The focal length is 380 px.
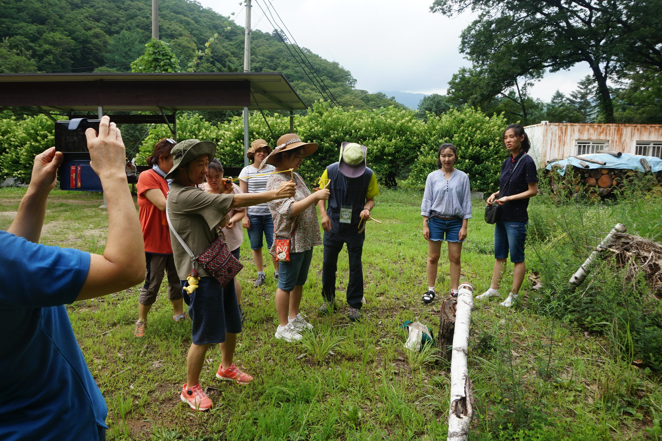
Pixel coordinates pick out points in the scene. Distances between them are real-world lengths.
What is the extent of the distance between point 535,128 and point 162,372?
788 inches

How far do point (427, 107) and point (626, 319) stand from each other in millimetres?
37304

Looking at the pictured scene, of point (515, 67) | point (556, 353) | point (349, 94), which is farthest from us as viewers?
point (349, 94)

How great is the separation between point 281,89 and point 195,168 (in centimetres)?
733

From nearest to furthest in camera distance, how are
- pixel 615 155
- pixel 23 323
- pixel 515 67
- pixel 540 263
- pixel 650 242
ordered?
1. pixel 23 323
2. pixel 650 242
3. pixel 540 263
4. pixel 615 155
5. pixel 515 67

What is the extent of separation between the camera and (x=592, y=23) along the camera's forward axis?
25812 mm

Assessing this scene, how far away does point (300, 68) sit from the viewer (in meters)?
31.9

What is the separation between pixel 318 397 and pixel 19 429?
2.22 meters

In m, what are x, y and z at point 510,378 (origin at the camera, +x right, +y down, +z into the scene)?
(1.21, 1.07, 2.55)

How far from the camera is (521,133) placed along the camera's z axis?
4.46 m

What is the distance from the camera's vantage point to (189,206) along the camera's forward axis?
2607mm

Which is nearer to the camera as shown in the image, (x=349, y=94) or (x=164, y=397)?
(x=164, y=397)

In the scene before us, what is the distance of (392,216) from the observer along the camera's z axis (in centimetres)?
1166

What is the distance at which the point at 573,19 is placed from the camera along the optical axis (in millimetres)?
26281

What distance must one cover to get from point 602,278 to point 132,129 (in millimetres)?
24467

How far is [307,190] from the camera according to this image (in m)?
4.02

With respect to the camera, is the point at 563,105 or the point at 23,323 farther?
the point at 563,105

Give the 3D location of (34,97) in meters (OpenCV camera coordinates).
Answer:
(-7.98, -3.31, 10.22)

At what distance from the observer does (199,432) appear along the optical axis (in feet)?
8.65

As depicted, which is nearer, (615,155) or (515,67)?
(615,155)

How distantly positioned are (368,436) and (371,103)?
4275 centimetres

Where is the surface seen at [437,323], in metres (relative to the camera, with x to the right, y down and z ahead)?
(1.21, 1.17, 4.30)

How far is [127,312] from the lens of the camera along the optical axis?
4.64 m
